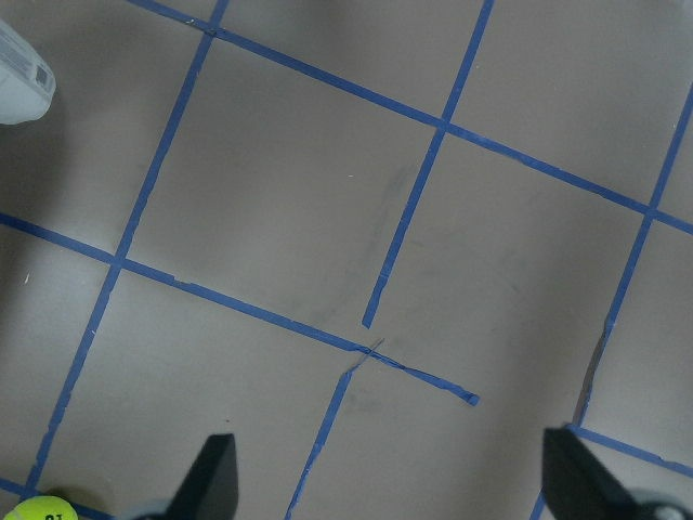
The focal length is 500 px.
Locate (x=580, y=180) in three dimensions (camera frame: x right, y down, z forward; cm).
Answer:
(24.0, -8.4, 51.6)

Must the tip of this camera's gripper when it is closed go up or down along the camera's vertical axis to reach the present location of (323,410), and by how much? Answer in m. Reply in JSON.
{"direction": "down", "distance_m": 0.089}

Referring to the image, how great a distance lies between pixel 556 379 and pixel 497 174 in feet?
0.719

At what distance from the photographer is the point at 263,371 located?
49.4 centimetres

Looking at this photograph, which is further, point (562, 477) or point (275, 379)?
point (275, 379)

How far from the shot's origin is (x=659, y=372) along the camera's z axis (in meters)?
0.528

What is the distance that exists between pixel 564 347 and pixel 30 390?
528mm

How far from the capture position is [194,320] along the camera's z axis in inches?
19.19

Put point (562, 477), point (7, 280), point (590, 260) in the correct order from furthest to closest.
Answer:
point (590, 260), point (7, 280), point (562, 477)

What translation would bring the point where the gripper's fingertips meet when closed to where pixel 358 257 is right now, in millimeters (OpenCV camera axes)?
(-1, -62, 339)

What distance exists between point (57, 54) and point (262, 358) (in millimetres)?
347

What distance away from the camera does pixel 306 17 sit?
19.28 inches

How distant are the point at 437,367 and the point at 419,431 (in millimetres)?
67

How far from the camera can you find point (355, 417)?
0.503 meters

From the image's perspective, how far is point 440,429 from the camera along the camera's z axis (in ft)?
1.674

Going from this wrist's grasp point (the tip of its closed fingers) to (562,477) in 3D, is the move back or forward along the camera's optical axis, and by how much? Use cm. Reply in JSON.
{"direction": "back", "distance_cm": 2.9}

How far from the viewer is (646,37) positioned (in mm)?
518

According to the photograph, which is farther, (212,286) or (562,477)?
(212,286)

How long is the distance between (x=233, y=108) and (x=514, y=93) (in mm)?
281

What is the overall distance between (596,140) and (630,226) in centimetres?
9.7

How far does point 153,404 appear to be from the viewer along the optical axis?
486 mm

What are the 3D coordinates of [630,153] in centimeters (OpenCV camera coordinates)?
(29.3, -11.3, 52.0)

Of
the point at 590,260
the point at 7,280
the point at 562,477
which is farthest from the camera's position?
the point at 590,260

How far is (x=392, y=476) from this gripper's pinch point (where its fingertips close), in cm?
38.3

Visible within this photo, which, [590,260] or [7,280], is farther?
[590,260]

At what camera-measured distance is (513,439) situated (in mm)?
517

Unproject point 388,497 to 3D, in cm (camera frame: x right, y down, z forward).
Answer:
(4.1, 23.8, 50.7)
